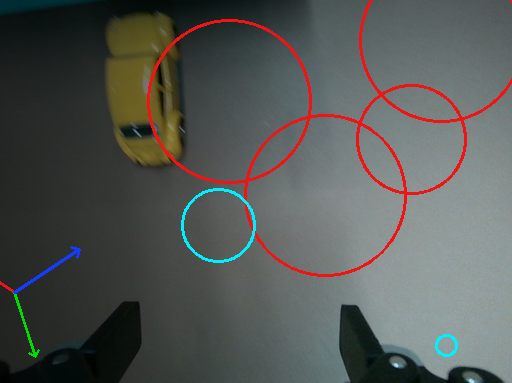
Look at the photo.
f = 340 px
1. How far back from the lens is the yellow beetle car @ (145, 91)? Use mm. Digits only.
225
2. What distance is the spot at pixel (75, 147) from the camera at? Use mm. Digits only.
263
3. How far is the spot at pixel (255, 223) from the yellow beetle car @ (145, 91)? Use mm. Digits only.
119
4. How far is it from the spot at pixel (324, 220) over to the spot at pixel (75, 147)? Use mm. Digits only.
197
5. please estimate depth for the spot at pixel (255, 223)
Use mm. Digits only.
252
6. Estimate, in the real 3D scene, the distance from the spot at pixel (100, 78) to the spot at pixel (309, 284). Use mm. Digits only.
222
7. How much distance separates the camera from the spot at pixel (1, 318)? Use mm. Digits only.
274
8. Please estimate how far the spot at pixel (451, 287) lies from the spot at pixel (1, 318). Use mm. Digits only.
349
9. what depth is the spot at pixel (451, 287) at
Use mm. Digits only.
239
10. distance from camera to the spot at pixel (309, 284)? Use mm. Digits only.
249
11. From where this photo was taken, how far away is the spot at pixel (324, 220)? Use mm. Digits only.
247
